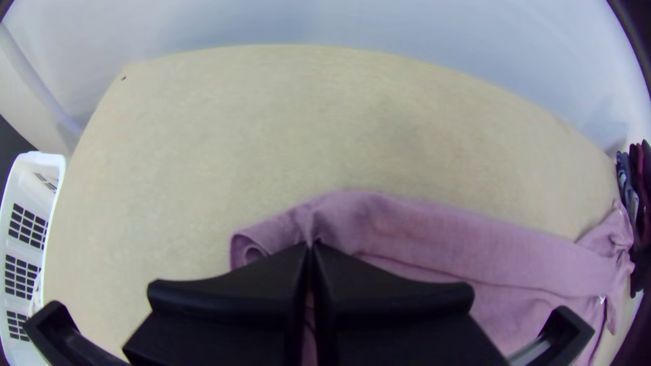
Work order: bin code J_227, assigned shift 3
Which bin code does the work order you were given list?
The work order lists bin code J_227.
Range to the surface at [264, 263]? A rough figure will do.
about 72 millimetres
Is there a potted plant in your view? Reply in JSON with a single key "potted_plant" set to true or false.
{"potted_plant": false}
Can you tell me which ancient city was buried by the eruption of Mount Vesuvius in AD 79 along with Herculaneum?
Pompeii was buried along with Herculaneum by that eruption.
Tell me the distance between the camera and the surface at [152, 100]. A rough figure will do.
about 171 millimetres
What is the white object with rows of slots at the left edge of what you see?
It is a white plastic basket.
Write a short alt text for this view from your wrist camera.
Gripper above pinkish-purple cloth on table
Tell me how far into the scene the point near [434, 231] sits, measured from the camera. A rough figure will do.
about 115 millimetres
